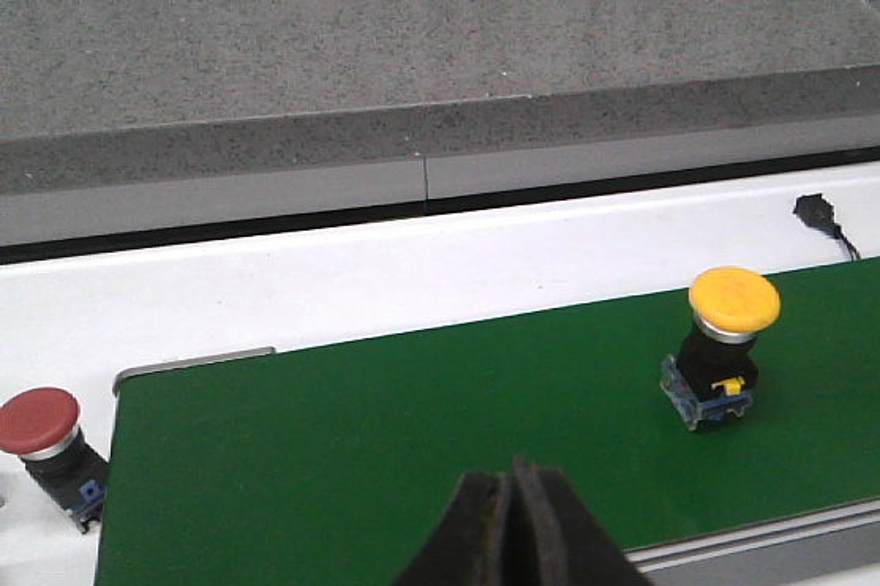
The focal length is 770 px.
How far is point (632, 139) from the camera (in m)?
0.585
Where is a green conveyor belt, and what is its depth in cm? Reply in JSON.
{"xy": [278, 482], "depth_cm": 35.0}
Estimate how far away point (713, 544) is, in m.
0.337
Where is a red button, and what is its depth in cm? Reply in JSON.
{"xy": [40, 417], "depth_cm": 36.4}
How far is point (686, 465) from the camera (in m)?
0.357
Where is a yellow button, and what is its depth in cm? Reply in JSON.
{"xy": [735, 299], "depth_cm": 32.2}
